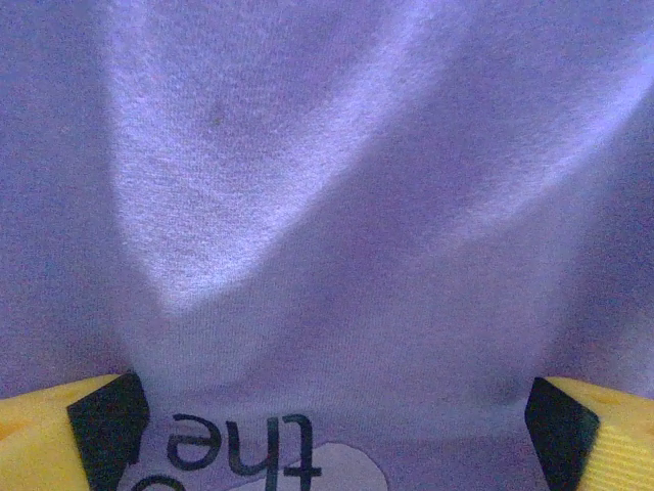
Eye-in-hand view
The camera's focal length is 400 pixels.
TCP correction for the lavender t-shirt at x=338, y=204 (centimeters; positive means right and up)	[0.1, 3.7]
depth reading for the lavender t-shirt at x=338, y=204 (centimeters)	9.0
